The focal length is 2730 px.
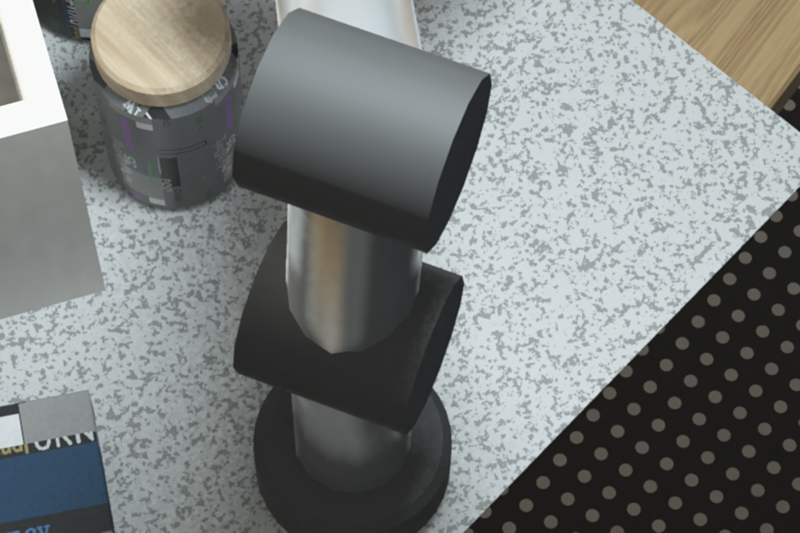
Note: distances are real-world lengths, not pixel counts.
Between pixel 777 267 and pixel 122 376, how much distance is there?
1072 millimetres

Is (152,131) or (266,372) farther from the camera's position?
(152,131)

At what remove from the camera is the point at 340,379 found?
41.50 inches

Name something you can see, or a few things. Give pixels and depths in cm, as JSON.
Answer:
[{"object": "jar", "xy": [167, 97], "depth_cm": 118.0}]

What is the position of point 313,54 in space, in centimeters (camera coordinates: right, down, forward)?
(-3.0, -7.3, 93.8)

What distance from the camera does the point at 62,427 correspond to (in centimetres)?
120.4

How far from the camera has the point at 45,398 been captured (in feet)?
3.970

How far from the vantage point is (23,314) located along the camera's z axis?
1.257m

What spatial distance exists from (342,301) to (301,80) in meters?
0.113

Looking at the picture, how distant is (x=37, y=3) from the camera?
1298 millimetres

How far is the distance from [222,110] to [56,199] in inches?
3.57

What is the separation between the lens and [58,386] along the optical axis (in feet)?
4.074

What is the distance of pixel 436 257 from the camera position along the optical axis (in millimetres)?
1270

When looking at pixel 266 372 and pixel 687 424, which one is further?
pixel 687 424

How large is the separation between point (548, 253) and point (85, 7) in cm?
24.6

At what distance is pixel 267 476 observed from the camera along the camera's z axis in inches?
46.79

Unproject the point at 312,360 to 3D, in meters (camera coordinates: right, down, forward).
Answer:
(-0.034, 0.036, 1.054)

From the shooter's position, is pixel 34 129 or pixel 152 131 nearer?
pixel 34 129
